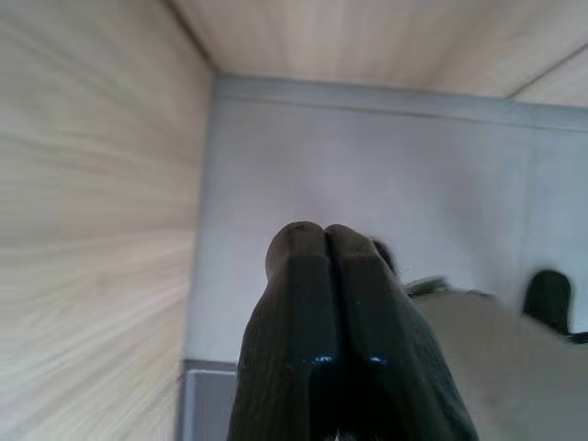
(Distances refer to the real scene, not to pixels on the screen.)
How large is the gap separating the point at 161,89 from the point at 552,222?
2.073 feet

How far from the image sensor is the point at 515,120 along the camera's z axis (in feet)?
2.008

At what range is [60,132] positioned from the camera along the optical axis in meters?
0.296

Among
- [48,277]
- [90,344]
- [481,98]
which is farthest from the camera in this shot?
[481,98]

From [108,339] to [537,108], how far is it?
27.67 inches

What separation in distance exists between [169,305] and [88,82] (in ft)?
1.196

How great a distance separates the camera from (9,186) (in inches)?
10.01

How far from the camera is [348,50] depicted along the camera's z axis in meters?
0.474

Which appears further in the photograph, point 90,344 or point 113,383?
point 113,383

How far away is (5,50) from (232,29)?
10.46 inches

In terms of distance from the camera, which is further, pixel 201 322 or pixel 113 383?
pixel 201 322

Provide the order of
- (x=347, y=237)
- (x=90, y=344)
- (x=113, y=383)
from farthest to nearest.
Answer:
(x=113, y=383)
(x=90, y=344)
(x=347, y=237)

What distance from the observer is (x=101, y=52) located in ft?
1.099

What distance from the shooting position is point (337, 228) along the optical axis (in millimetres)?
92

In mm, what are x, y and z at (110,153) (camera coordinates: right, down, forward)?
(-187, -62, 370)

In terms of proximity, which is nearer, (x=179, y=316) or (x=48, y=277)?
(x=48, y=277)

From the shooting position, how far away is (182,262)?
607mm

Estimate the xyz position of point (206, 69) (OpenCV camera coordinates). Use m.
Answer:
(-0.146, -0.233, 0.592)

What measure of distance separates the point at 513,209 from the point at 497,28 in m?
0.331

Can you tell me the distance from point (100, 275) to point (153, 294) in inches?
5.90

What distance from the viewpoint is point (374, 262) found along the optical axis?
7.3cm

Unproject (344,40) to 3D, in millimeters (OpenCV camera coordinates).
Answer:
(57, -211, 448)

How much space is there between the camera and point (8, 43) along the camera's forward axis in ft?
0.793
